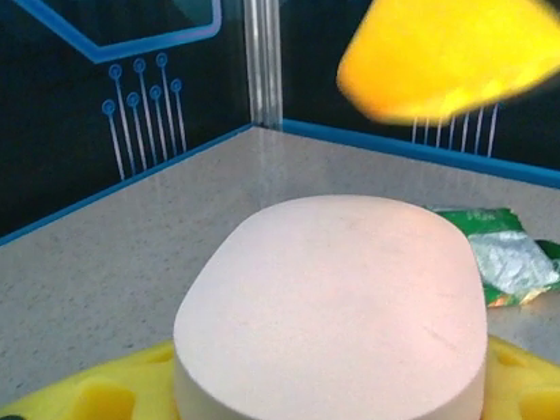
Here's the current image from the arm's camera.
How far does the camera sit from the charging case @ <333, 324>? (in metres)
0.06
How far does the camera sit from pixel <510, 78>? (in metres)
0.13
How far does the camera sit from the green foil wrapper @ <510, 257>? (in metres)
0.42
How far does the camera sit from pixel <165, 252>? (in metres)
0.51
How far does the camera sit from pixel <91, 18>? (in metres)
0.60
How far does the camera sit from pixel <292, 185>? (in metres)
0.63
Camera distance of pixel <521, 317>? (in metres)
0.40
